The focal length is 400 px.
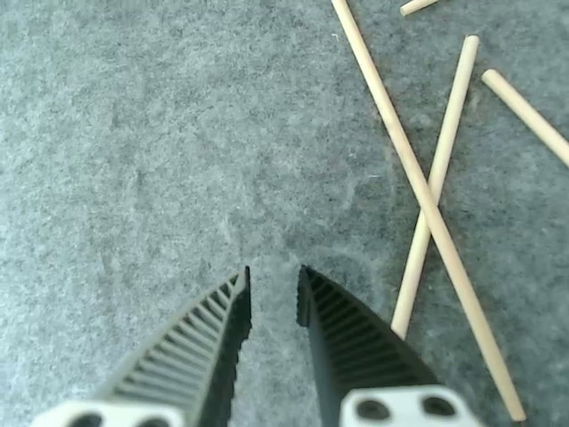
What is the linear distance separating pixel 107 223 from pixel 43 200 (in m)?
0.04

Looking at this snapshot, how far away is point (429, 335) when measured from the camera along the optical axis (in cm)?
15.4

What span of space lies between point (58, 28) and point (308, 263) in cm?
17.5

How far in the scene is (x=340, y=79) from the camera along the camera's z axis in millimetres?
178

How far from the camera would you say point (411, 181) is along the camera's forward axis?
6.41 inches

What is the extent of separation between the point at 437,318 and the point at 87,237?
0.503 feet

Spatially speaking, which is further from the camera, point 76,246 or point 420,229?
point 76,246

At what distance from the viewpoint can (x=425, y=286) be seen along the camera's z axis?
0.16 meters

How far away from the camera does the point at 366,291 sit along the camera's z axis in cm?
16.0

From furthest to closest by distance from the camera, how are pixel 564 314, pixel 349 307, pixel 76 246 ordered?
pixel 76 246 > pixel 564 314 > pixel 349 307

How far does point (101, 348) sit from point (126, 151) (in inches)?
3.44

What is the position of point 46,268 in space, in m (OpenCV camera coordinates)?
(-0.107, 0.025, 0.183)

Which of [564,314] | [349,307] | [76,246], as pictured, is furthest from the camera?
[76,246]

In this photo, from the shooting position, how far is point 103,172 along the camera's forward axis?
0.611 feet

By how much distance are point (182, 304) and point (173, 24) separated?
0.436 feet

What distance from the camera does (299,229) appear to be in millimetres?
168

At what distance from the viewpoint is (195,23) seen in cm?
19.4

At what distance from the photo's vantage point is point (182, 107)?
0.612 ft

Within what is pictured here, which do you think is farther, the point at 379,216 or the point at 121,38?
the point at 121,38

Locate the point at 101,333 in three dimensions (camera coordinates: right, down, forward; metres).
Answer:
(-0.078, 0.051, 0.174)

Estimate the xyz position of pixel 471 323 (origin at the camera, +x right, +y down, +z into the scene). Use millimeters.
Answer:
(70, 41, 150)

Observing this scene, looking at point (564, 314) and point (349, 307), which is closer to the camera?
point (349, 307)

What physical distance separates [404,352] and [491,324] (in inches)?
3.14
